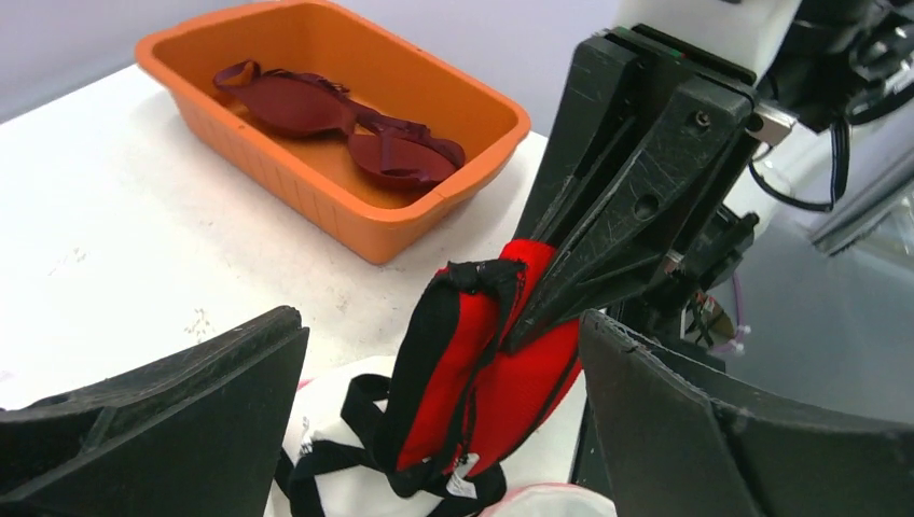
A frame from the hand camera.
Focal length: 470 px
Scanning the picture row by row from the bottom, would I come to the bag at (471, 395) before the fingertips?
Yes.

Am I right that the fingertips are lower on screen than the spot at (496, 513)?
No.

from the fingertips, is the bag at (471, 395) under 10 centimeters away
Yes.

